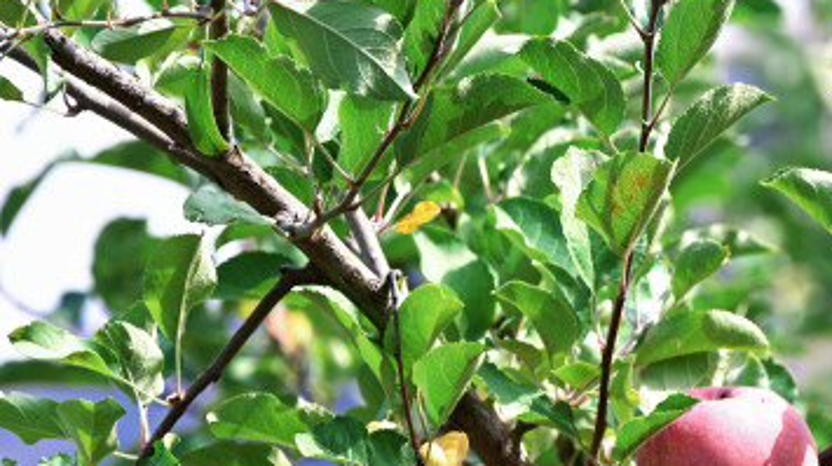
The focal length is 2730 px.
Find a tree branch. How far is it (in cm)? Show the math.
Position in the image: (270, 207)
Edge pixels: (45, 29), (528, 460)
Size in the image = √((528 - 45)² + (460 - 29)²) = 647 px
True size ≈ 25.0 cm
Distance from the camera = focal length × true size / size in the image = 2730 × 25.0 / 647 = 105.5 cm
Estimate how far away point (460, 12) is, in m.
1.012
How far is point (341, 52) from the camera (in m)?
0.980
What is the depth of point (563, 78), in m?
1.044
